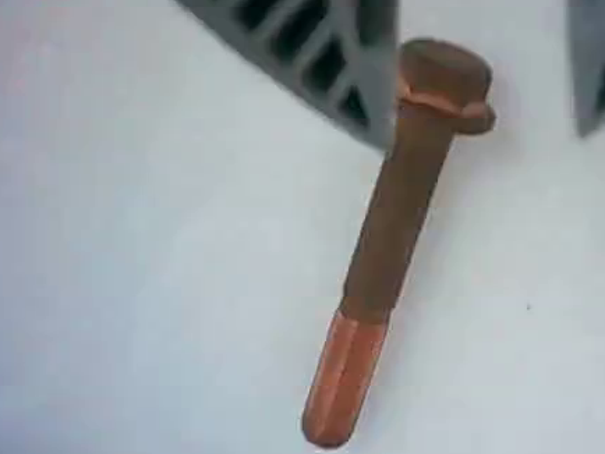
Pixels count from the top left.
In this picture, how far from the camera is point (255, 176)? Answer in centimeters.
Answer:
Around 24.7 cm.
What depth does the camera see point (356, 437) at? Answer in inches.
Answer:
Around 8.2 in.
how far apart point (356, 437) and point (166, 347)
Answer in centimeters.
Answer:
Around 7.7 cm.
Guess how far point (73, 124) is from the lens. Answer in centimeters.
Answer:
Around 26.3 cm.
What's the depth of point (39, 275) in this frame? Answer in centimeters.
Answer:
Around 25.1 cm.
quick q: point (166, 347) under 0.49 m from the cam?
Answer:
Yep.
